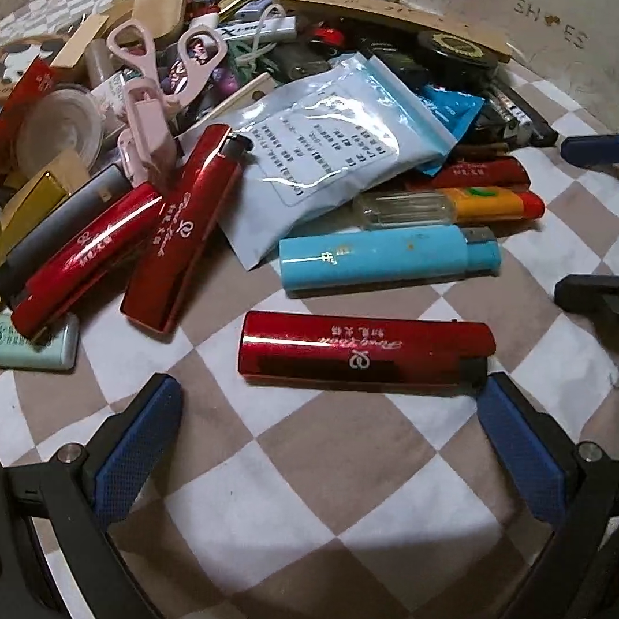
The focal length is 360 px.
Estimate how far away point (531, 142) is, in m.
0.170
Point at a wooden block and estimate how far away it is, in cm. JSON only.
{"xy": [334, 3], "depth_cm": 18.1}
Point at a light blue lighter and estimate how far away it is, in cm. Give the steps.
Pixel: (321, 261)
Edges: (388, 229), (391, 280)
Apparent span = sqrt((391 - 388)**2 + (280 - 229)**2) = 51 px
Physical span ~ 1.8 cm
Distance from the camera = focal length * physical span / apparent span = 360 * 1.8 / 51 = 12.7 cm
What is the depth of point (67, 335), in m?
0.107
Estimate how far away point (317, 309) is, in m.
0.119
